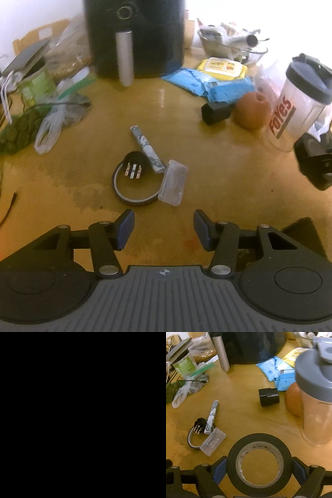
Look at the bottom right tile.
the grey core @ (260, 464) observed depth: 26.9 cm
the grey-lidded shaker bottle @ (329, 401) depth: 13.4 cm
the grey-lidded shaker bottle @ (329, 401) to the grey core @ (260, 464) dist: 19.0 cm
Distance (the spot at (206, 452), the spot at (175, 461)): 11.3 cm
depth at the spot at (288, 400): 28.9 cm
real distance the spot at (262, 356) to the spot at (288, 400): 24.3 cm
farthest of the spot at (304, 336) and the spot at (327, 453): the spot at (304, 336)
